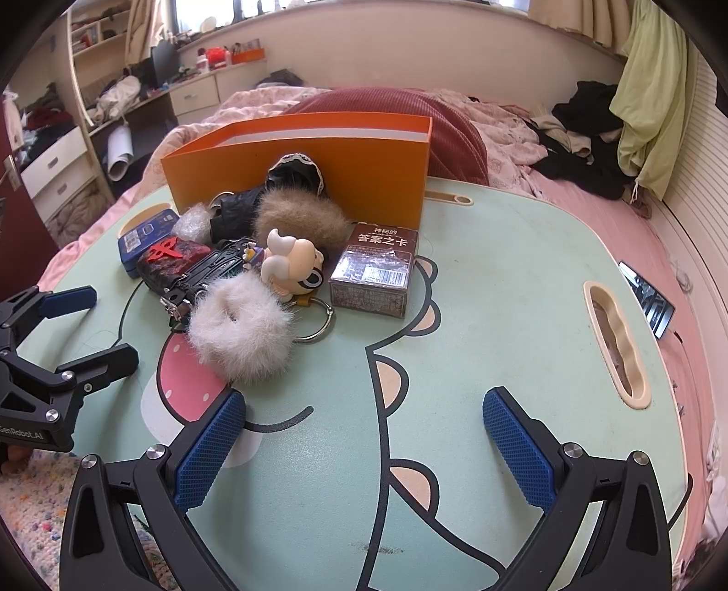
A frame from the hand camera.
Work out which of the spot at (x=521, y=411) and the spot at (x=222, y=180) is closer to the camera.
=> The spot at (x=521, y=411)
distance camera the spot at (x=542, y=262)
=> Approx. 183 mm
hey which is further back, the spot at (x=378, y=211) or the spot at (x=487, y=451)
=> The spot at (x=378, y=211)
